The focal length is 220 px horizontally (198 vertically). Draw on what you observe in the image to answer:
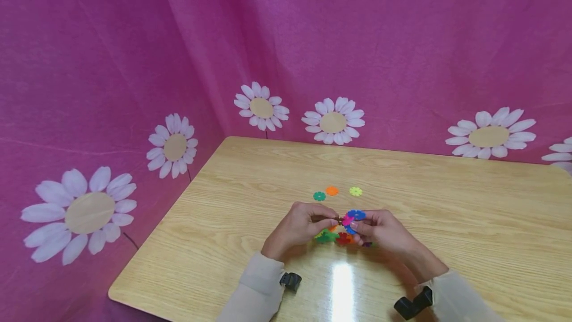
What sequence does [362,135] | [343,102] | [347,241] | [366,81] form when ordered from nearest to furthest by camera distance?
[347,241], [366,81], [343,102], [362,135]

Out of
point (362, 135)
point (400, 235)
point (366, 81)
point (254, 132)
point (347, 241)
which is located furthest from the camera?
point (254, 132)

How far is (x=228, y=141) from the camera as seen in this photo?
812 millimetres

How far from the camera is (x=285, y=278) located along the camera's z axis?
1.268 ft

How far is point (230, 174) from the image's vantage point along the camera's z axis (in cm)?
68.8

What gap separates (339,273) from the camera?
44.9 centimetres

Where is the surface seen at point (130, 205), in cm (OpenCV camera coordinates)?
(-31.2, 10.1, 46.1)

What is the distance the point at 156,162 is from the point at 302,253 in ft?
1.29

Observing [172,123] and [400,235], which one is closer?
[400,235]

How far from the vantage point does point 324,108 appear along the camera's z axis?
2.110ft

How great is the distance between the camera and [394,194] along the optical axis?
0.57 metres

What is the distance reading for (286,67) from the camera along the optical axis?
0.56 metres

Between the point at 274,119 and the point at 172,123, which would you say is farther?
the point at 274,119

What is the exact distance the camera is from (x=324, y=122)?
0.68m

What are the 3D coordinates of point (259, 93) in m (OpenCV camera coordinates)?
(-0.069, -0.226, 0.670)

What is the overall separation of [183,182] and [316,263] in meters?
0.43

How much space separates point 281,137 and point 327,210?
1.347 ft

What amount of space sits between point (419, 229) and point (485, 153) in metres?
0.34

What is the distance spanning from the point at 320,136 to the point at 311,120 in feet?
0.25

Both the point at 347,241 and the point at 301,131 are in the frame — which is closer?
the point at 347,241

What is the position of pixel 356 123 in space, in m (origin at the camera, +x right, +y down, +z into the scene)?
(0.217, -0.124, 0.659)

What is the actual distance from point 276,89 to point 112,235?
533 millimetres

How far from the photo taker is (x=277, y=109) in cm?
68.9
